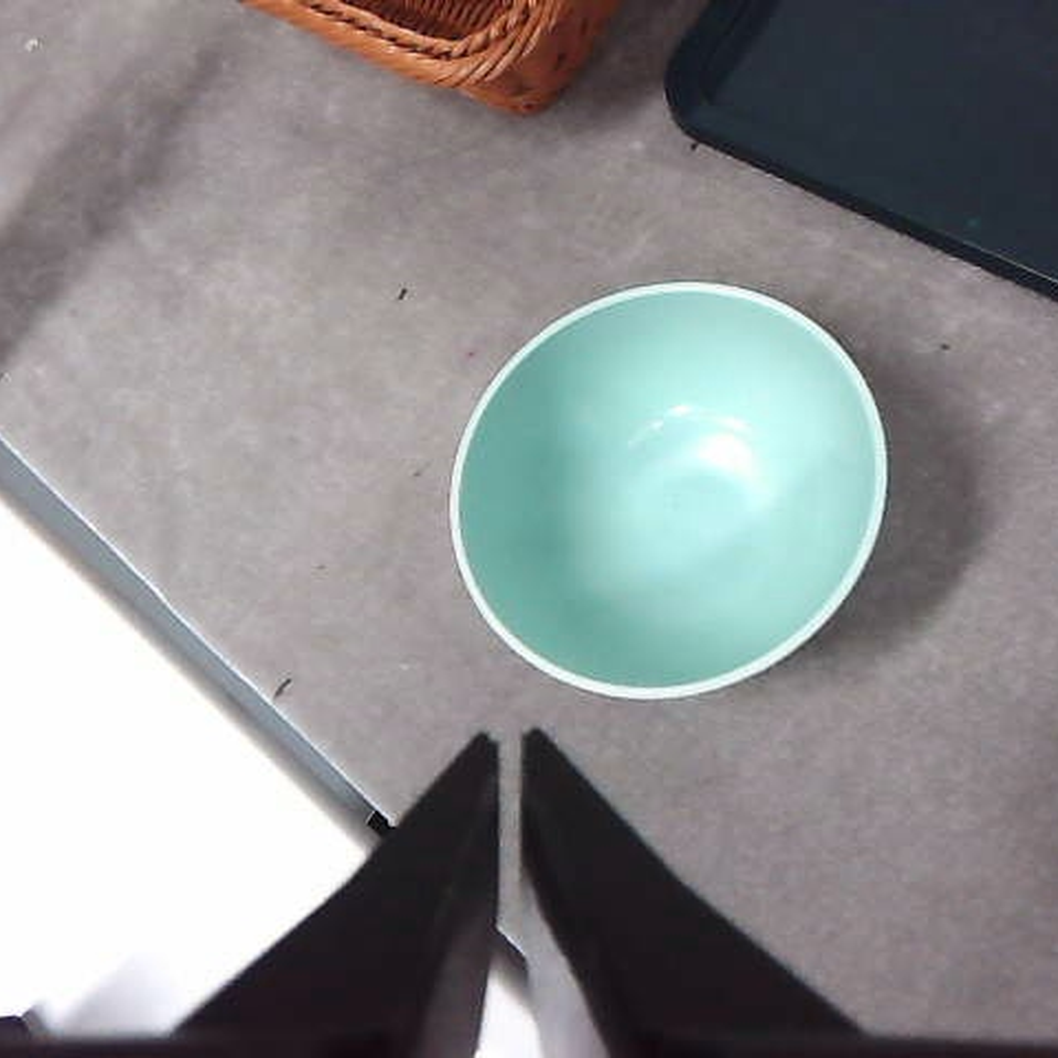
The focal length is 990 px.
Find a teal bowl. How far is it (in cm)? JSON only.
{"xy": [668, 492], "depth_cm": 31.8}
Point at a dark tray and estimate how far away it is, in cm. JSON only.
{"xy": [973, 133], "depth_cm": 32.0}
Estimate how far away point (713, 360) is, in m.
0.293
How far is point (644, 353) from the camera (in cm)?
29.9
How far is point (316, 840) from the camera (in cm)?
33.6
